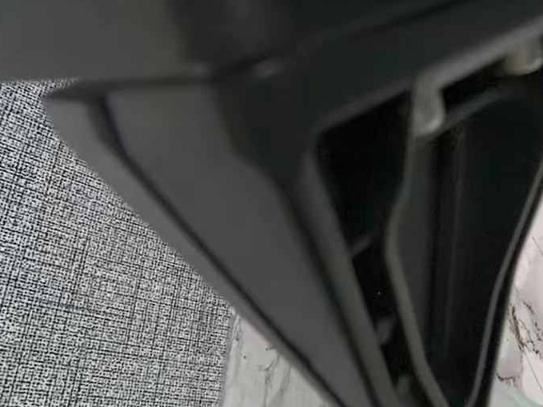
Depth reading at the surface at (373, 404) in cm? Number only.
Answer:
7.0
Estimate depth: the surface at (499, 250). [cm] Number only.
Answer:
8.0
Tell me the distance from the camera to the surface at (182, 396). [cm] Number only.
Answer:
68.5
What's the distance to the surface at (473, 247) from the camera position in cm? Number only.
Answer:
8.3
